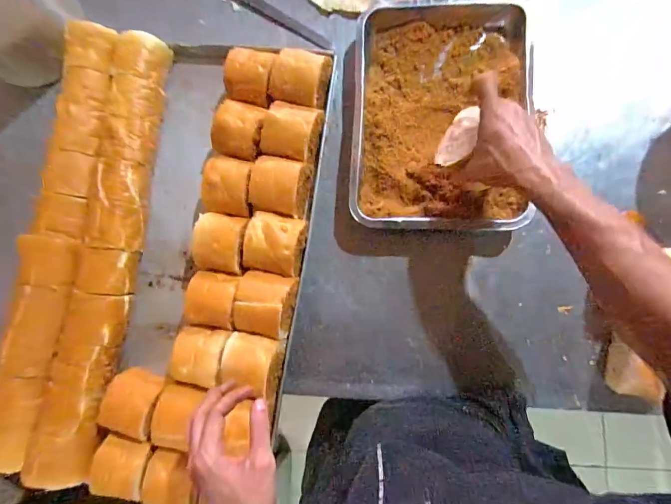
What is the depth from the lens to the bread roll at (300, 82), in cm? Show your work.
Edges: (270, 71), (329, 82)
Actual size across the view ≈ 9.1 cm
Apparent size = √((329 − 270)² + (82 − 71)²) = 60 px
Focal length ≈ 360 px
Distance = focal length × actual size / apparent size = 360 × 9.1 / 60 = 54.6 cm
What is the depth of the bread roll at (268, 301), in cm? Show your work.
Edges: (271, 273), (257, 334)
Actual size across the view ≈ 8.8 cm
Apparent size = √((271 − 257)² + (334 − 273)²) = 63 px
Distance = focal length × actual size / apparent size = 360 × 8.8 / 63 = 50.3 cm
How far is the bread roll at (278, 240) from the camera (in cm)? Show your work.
Edges: (243, 237), (303, 249)
Actual size across the view ≈ 9.2 cm
Apparent size = √((303 − 243)² + (249 − 237)²) = 61 px
Distance = focal length × actual size / apparent size = 360 × 9.2 / 61 = 54.3 cm
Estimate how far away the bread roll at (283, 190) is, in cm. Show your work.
Edges: (248, 186), (311, 186)
Actual size across the view ≈ 9.4 cm
Apparent size = 311 − 248 = 63 px
Distance = focal length × actual size / apparent size = 360 × 9.4 / 63 = 53.7 cm
